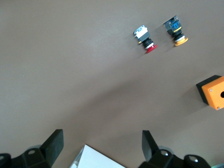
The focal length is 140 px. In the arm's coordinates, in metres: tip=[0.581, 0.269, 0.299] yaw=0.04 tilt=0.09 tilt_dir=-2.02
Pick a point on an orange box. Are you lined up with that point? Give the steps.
Orange box: at (214, 91)
Going straight down, the gripper lands at: (112, 84)
Gap right in the image: about 0.306 m
Gap up in the image: about -0.011 m
Image right, in the arm's axes = (cos(yaw), sin(yaw)) = (cos(0.04), sin(0.04)) = (0.999, 0.040)
Image up, in the arm's axes = (-sin(yaw), cos(yaw)) = (-0.040, 0.999)
Move = gap right * image right + gap up * image up = 0.306 * (0.999, 0.040) + (-0.011) * (-0.040, 0.999) = (0.306, 0.001) m
Target = tip + move = (0.581, 0.269) + (0.306, 0.001) = (0.887, 0.270) m
Length of the move = sqrt(0.306^2 + 0.001^2) = 0.306 m
Lined up (within 0.02 m)? 0.306 >= 0.02, so no
